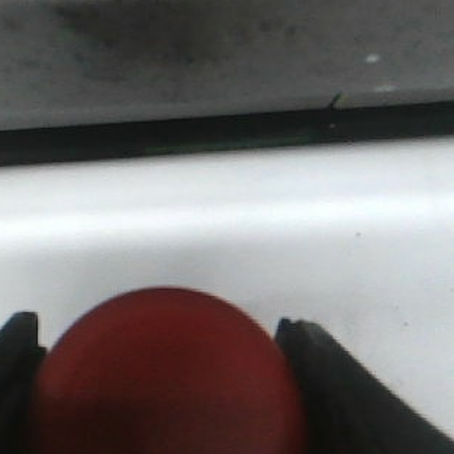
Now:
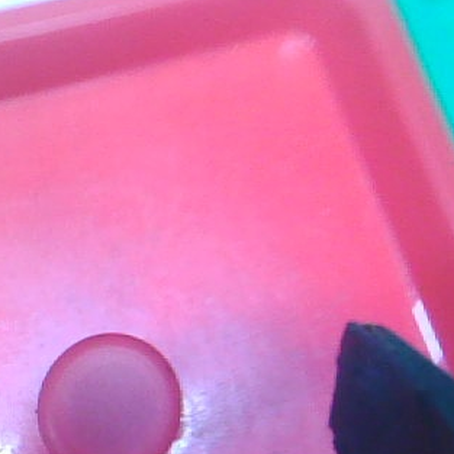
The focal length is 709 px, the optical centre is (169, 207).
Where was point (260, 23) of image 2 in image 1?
out of view
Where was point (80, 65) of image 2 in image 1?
out of view
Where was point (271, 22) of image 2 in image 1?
out of view
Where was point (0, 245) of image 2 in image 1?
out of view
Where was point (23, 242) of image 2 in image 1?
out of view
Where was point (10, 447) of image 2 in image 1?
out of view
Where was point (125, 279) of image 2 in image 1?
out of view
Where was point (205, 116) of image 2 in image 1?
out of view
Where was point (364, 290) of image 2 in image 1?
out of view
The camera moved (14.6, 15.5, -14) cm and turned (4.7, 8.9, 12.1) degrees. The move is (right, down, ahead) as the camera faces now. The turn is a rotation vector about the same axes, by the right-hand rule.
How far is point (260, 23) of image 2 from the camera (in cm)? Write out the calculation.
In image 1: out of view, so can't triangulate
Depth by eye ≈ 30.3 cm
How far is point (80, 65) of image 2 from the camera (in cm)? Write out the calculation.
In image 1: out of view, so can't triangulate
Depth by eye ≈ 28.8 cm
